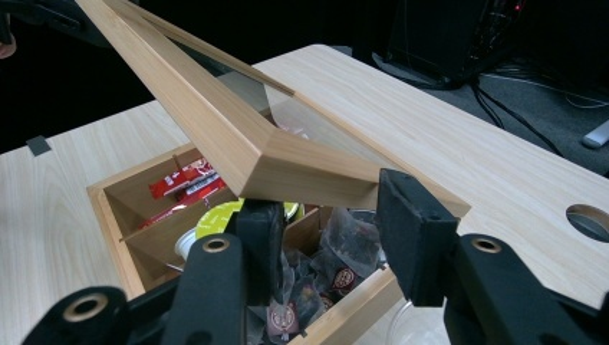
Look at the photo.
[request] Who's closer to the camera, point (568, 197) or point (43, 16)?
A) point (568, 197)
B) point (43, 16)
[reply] B)
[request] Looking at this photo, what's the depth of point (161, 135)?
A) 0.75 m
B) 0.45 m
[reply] B)
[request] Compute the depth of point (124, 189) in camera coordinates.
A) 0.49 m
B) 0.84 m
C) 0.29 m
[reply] C)
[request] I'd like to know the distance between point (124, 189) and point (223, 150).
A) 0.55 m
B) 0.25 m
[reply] B)
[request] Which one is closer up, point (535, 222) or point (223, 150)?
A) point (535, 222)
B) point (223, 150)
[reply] B)
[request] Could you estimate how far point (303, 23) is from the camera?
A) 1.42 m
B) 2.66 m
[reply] A)
